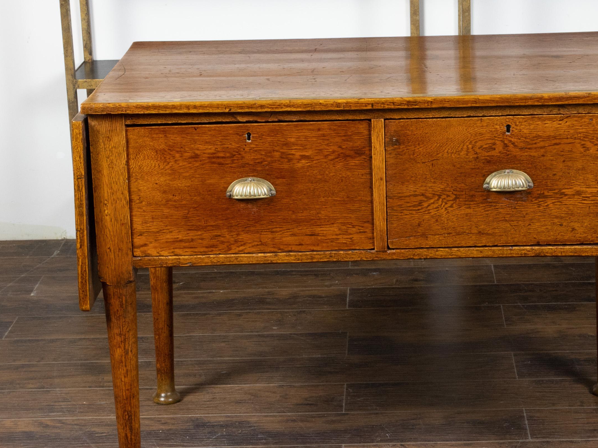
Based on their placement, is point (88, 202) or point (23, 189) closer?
point (88, 202)

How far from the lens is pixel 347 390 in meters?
3.02

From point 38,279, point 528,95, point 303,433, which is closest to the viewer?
point 528,95

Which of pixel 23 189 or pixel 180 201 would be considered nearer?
pixel 180 201

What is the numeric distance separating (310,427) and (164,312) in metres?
0.46

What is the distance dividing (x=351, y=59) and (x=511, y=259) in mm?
1547

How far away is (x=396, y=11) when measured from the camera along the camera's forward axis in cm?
402

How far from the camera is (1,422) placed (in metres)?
2.95

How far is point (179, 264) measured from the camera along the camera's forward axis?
7.55ft

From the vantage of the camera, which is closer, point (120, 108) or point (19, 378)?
point (120, 108)

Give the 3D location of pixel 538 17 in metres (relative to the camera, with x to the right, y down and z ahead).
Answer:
(0.81, -0.71, 4.01)

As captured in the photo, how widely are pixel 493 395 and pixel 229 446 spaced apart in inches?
26.5

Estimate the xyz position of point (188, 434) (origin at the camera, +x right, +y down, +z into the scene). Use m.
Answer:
(-0.26, 0.50, 2.85)

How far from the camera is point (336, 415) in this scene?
289 cm

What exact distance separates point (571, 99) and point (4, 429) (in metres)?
1.60

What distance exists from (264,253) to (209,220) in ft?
0.40

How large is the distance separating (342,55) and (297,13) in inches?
58.8

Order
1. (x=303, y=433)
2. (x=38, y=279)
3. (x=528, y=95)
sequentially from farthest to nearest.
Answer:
(x=38, y=279)
(x=303, y=433)
(x=528, y=95)

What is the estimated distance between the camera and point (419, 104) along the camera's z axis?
7.20 feet

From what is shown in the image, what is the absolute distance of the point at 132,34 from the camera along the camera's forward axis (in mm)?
4107

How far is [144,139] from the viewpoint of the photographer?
7.36 ft

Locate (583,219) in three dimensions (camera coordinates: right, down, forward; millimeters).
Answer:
(542, -8, 2229)

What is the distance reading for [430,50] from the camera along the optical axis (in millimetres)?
2629
